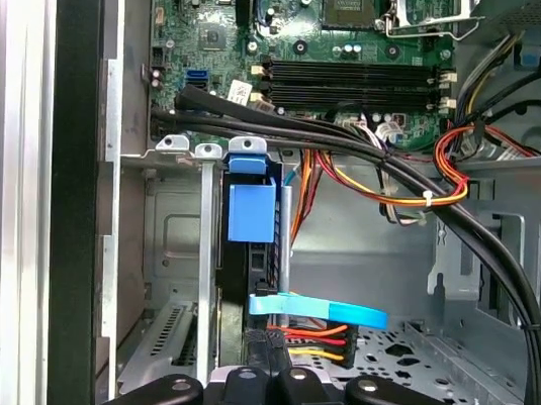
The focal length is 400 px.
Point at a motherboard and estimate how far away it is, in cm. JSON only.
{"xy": [266, 24], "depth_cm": 32.4}
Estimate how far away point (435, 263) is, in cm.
28.2
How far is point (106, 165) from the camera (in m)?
0.172
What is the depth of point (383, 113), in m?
0.320
